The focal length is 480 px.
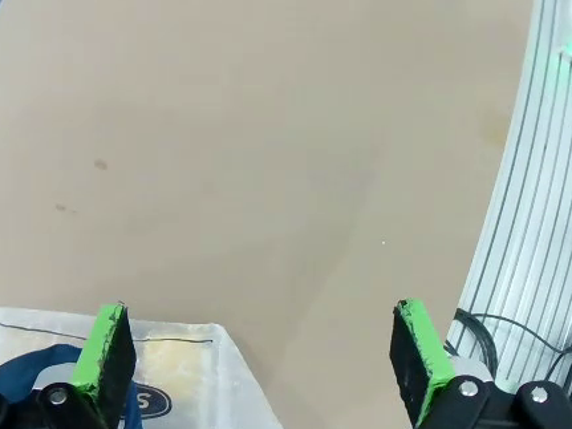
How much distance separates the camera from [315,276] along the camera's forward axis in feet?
1.54

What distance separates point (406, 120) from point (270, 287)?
9.24 inches

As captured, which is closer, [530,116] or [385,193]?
[385,193]

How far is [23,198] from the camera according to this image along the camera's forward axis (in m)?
0.43

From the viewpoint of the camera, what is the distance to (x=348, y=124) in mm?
496

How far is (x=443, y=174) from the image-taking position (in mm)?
510

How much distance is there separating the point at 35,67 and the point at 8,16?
0.08m

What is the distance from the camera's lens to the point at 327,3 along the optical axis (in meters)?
0.51

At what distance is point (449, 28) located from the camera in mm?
537

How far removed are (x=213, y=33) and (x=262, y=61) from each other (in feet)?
0.20

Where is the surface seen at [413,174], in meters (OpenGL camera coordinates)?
(0.137, 0.043, -0.503)

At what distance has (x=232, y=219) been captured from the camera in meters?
0.46

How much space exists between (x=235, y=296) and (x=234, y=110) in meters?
0.18

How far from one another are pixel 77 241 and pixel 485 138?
0.46m

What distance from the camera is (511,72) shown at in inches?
21.55

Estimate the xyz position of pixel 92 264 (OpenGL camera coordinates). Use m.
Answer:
(-0.186, -0.048, -0.433)

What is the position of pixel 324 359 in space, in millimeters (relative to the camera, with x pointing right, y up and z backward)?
(38, -144, -461)

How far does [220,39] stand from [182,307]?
0.28 meters

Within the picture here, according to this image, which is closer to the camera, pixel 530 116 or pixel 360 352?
pixel 360 352

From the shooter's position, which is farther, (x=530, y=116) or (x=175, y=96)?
(x=530, y=116)

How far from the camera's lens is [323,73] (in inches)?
19.57
